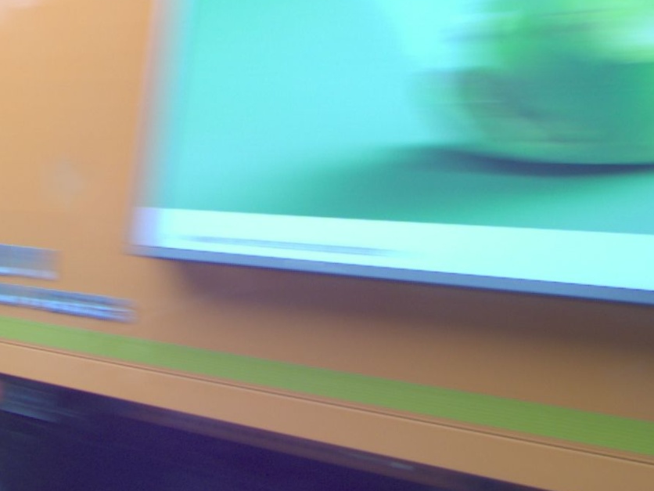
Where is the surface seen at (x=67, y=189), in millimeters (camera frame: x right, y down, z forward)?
(-571, -121, 1652)

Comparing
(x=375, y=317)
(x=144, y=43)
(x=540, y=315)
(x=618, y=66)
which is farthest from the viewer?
(x=144, y=43)

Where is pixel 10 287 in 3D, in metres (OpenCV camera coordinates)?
(-0.72, 0.09, 1.69)

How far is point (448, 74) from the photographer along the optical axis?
1260 mm

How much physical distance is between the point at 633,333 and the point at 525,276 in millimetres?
169

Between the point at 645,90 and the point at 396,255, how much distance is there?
454 mm

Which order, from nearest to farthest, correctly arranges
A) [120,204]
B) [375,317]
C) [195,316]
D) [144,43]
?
[375,317] < [195,316] < [120,204] < [144,43]

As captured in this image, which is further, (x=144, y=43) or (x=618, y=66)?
(x=144, y=43)

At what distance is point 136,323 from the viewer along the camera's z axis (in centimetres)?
147

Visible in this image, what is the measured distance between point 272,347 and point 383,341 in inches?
15.7

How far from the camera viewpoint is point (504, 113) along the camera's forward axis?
121 cm

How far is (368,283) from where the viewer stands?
1228 millimetres

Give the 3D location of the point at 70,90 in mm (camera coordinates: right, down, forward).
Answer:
(-551, -324, 1630)

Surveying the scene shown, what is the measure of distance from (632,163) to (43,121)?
115 cm

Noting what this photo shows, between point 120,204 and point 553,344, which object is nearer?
point 553,344

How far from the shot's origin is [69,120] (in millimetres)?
1645

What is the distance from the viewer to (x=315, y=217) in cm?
154

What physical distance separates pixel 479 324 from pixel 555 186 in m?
0.21

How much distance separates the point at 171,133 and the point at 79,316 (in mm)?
478

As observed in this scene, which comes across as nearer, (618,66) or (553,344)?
(553,344)

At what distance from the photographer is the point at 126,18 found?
1.52 m

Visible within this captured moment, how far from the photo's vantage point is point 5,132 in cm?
171

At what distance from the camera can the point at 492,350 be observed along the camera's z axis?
1363mm
